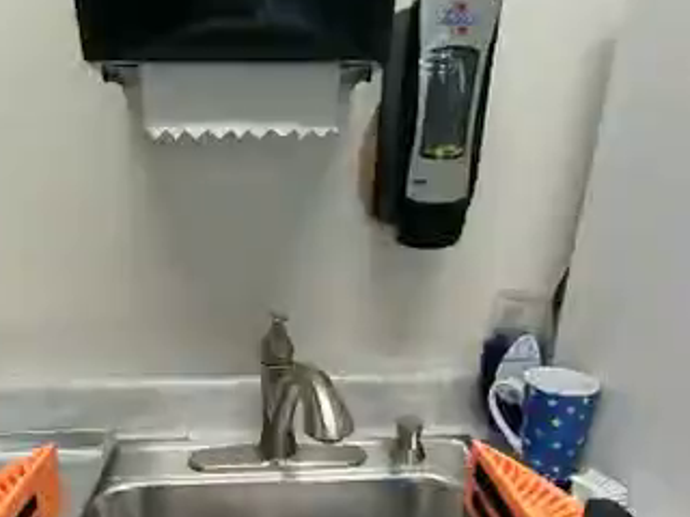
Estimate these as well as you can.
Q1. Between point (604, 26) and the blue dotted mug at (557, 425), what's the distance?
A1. They're about 51.7 centimeters apart.

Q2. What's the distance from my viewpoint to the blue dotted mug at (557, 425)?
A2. Estimated at 69.3 centimeters.

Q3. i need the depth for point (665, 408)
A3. Roughly 60.9 centimeters from the viewpoint.

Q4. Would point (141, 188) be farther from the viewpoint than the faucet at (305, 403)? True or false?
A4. True

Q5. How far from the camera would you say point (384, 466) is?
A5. The depth is 72.6 centimeters.

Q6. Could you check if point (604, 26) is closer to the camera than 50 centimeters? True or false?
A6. False

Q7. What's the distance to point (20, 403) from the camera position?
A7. Approximately 70.4 centimeters.

